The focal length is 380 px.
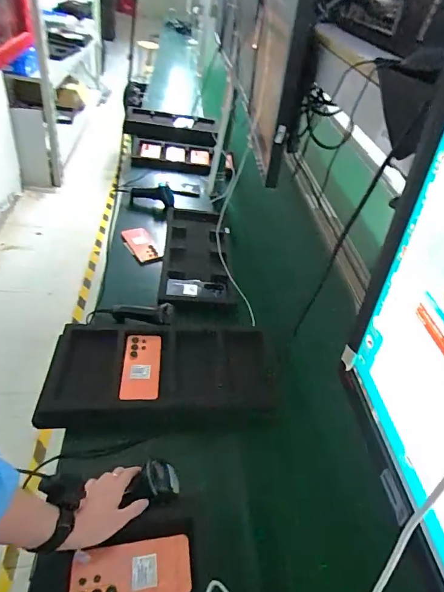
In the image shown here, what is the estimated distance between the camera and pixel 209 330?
36.75 inches

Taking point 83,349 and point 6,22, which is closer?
point 83,349

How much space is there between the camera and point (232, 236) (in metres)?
1.33

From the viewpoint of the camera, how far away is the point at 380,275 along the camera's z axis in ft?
1.04

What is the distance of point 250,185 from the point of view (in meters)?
1.15

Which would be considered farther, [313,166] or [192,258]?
[192,258]

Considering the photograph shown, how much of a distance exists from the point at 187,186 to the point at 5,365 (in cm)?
108.6

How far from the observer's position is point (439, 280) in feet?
0.79

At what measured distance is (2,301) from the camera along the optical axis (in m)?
1.88

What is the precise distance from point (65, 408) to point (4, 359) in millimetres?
1117

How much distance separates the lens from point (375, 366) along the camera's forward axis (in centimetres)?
34.4

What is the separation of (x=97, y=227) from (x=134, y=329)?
1.76m

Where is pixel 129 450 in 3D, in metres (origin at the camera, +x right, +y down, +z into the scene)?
(-0.178, 0.300, 0.749)

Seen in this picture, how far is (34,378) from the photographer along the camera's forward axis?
1.64 meters

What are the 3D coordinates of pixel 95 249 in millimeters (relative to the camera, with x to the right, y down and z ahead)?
(-757, -285, 2286)

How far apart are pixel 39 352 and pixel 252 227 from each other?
1123mm

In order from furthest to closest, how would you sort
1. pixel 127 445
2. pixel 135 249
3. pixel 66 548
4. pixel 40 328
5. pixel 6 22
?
pixel 6 22
pixel 40 328
pixel 135 249
pixel 127 445
pixel 66 548

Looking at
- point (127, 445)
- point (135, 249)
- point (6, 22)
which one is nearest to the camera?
point (127, 445)

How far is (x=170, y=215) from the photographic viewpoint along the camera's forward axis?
1.35 m

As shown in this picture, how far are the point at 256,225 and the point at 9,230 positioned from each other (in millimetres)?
1638

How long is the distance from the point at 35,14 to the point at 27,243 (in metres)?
1.32

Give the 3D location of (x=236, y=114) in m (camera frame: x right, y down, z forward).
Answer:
(0.048, -0.571, 1.166)

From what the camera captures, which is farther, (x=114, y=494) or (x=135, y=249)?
(x=135, y=249)
